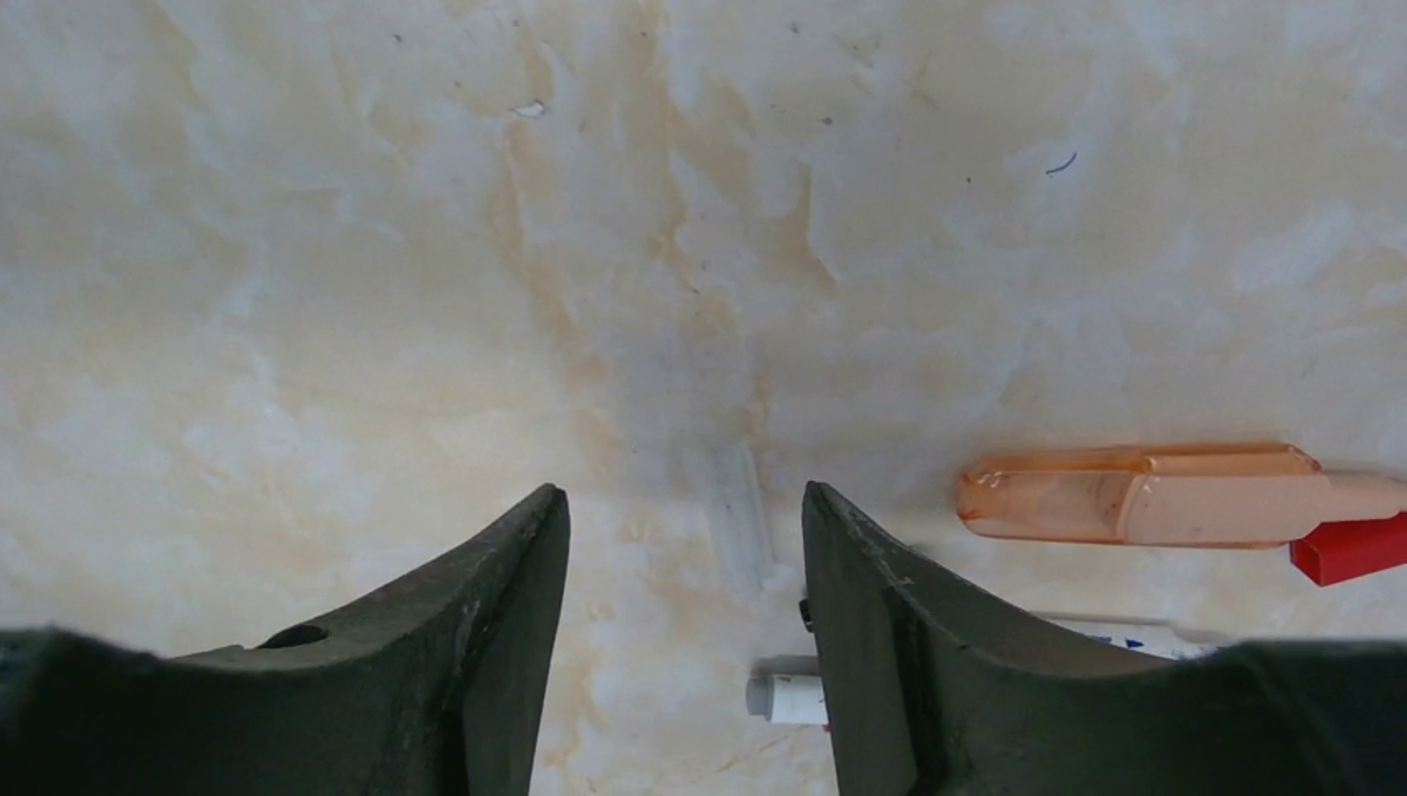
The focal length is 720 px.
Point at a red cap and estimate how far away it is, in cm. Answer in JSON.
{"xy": [1356, 548], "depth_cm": 17.9}
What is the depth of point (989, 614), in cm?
8.5
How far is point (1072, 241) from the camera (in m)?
0.154
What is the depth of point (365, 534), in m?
0.187
